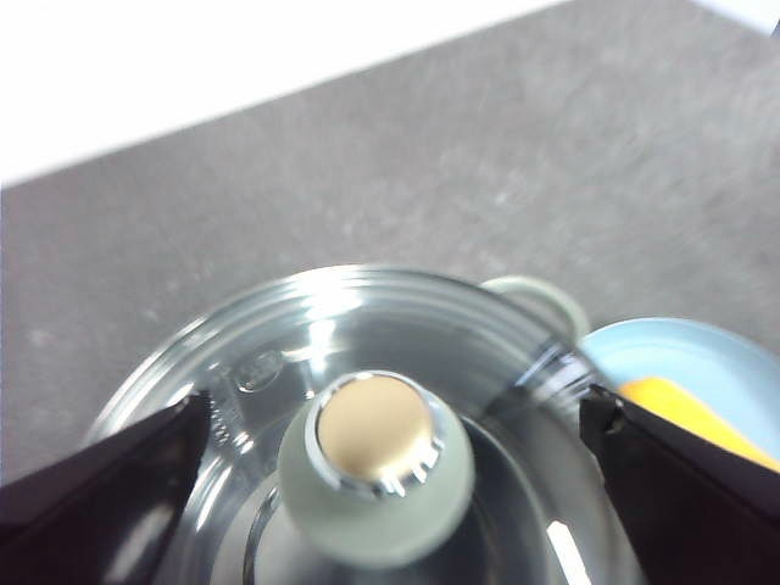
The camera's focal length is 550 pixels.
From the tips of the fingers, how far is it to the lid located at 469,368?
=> 17 cm
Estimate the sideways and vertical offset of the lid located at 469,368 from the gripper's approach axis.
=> right: 4 cm, down: 7 cm
